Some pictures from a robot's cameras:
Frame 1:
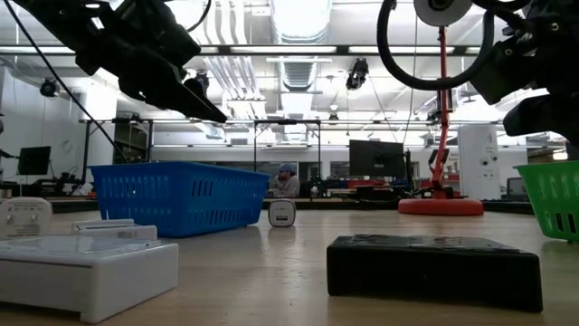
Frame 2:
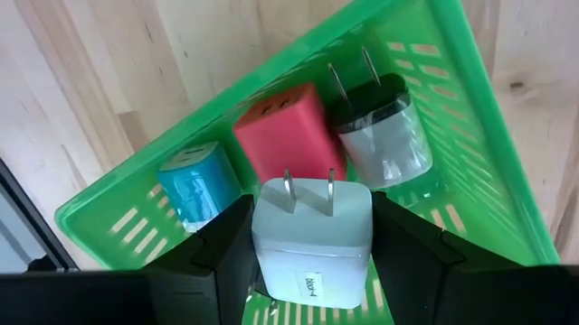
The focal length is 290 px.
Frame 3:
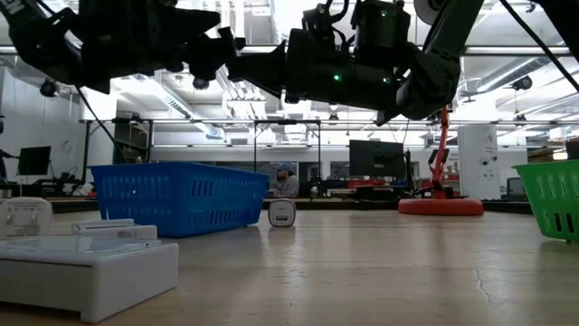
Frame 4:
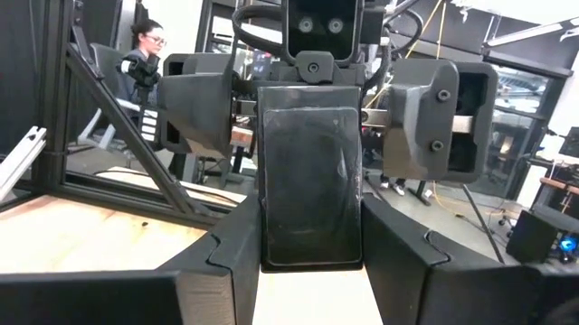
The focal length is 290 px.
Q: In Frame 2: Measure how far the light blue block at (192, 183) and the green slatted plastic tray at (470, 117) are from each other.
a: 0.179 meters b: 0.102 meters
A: b
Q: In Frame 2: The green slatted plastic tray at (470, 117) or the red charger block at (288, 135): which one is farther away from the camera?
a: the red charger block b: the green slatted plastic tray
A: a
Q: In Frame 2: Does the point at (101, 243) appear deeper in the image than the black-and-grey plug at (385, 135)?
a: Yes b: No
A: a
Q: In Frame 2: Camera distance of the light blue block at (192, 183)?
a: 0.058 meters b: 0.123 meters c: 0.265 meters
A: b
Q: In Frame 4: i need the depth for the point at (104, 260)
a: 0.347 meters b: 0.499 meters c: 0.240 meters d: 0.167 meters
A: a
